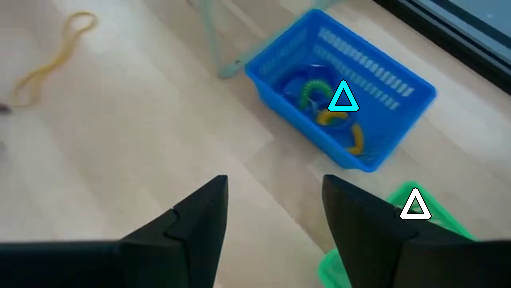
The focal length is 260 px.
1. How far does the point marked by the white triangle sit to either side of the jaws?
right by 12.9 cm
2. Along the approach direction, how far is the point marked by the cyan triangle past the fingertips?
20.9 cm
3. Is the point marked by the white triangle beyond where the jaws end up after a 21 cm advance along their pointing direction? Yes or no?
no
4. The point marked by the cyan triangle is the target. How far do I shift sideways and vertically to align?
right by 9.4 cm; up by 0.1 cm
